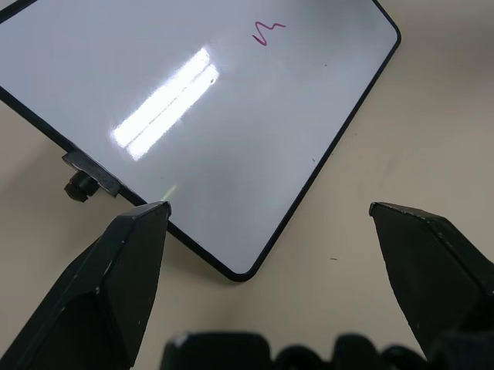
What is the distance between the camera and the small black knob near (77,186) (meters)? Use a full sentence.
The depth of the small black knob near (77,186) is 0.13 m.
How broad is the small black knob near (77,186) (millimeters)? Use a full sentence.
From the image, the width of the small black knob near (77,186) is estimated at 13 mm.
